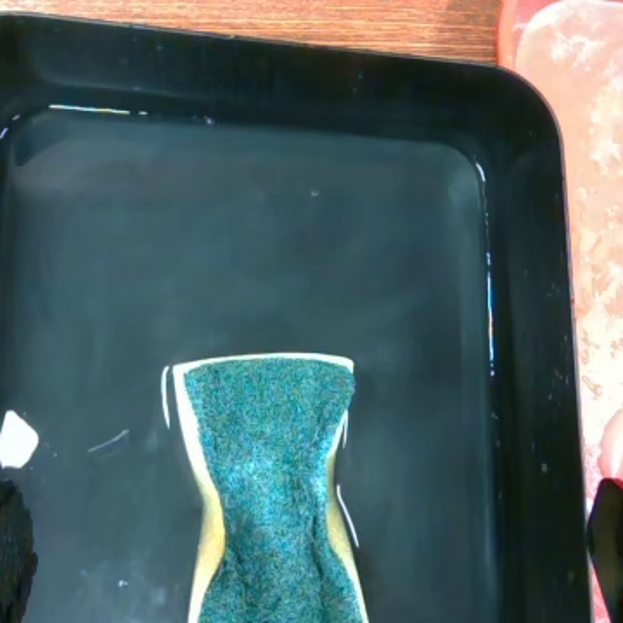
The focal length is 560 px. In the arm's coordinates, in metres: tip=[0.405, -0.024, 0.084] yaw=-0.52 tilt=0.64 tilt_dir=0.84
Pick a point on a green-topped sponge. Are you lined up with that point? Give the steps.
Green-topped sponge: at (274, 494)
Spot straight below the gripper: (271, 471)
Error right in the image ≈ 0.000 m
Error up in the image ≈ -0.007 m
Image right, in the arm's axes = (cos(yaw), sin(yaw)) = (cos(-0.52), sin(-0.52)) = (0.868, -0.497)
Image up, in the arm's axes = (-sin(yaw), cos(yaw)) = (0.497, 0.868)
Move = error right * image right + error up * image up = 0.000 * (0.868, -0.497) + (-0.007) * (0.497, 0.868) = (-0.003, -0.006) m
Goal = tip + move = (0.405, -0.024) + (-0.003, -0.006) = (0.402, -0.030) m
Length of the move = sqrt((-0.003)^2 + (-0.006)^2) = 0.007 m
Lined up (within 0.02 m)? 0.007 < 0.02, so yes
